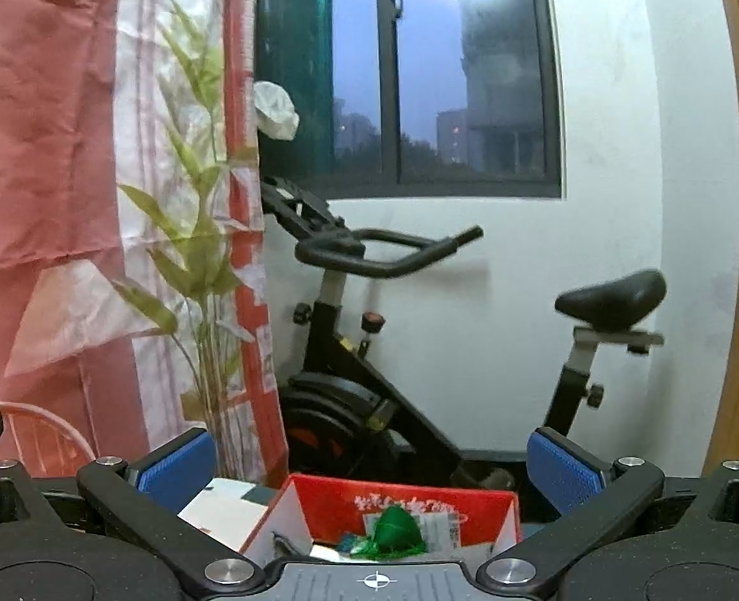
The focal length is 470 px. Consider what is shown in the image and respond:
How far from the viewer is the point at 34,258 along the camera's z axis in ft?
1.58

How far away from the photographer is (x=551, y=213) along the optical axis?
118.2 centimetres

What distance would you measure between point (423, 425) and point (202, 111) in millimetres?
828

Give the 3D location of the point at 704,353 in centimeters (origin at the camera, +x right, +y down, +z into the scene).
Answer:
(64.0, 9.4, 74.8)

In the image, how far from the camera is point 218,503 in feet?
2.47

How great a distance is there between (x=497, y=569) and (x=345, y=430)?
1.12m

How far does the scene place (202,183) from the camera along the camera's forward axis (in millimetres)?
795

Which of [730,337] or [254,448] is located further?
[254,448]

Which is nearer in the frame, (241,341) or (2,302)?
(2,302)

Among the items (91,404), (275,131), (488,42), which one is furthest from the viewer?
(275,131)

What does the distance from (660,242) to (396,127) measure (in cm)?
84.6

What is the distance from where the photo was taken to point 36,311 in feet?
1.60

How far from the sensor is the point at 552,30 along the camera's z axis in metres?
1.12

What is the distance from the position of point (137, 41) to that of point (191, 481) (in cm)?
74.1

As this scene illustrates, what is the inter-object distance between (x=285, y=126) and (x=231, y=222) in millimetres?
659

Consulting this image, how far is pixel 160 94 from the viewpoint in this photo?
2.206ft

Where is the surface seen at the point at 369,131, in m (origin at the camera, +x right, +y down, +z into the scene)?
(0.000, -0.536, 1.458)

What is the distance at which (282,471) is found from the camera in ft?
3.50

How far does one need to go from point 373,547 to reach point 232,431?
0.43 m

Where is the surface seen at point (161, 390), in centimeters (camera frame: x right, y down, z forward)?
(-33.8, 14.5, 71.8)

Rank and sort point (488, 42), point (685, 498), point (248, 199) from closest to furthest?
point (685, 498)
point (248, 199)
point (488, 42)

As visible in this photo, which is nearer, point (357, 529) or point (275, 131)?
point (357, 529)

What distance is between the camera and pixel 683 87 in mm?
814
